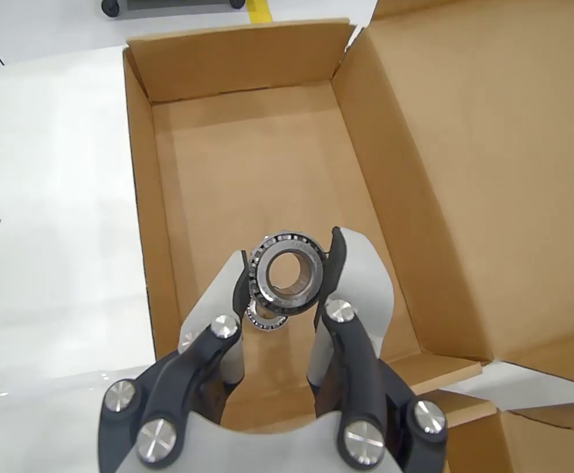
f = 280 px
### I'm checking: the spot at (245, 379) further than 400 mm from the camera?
no

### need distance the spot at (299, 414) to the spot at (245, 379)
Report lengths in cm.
6.7 cm

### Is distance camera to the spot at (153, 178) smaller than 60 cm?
yes

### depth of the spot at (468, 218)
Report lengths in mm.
204 mm

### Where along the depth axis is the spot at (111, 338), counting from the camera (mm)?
216 mm

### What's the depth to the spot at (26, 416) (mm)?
189 mm

